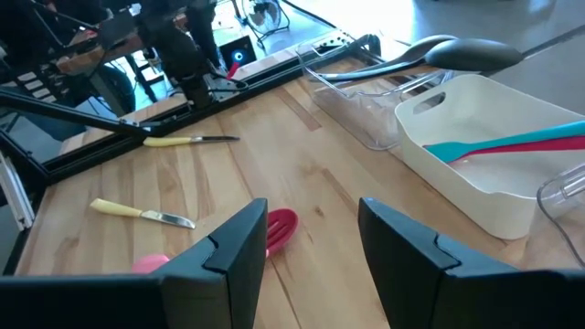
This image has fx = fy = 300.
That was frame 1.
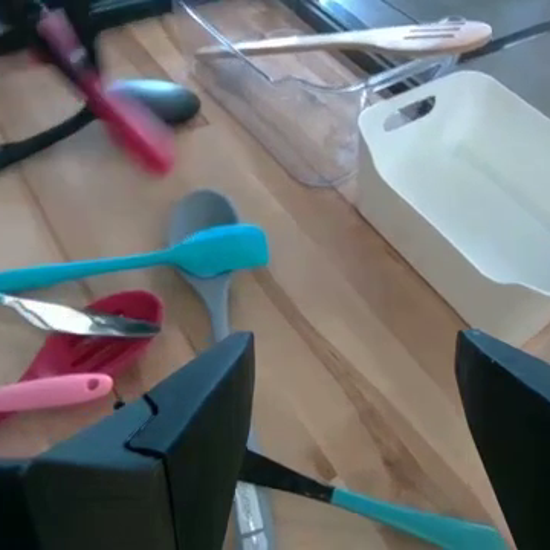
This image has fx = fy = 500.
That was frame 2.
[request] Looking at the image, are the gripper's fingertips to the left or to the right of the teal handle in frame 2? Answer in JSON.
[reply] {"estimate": "right"}
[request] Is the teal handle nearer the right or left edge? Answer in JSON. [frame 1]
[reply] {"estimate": "right"}
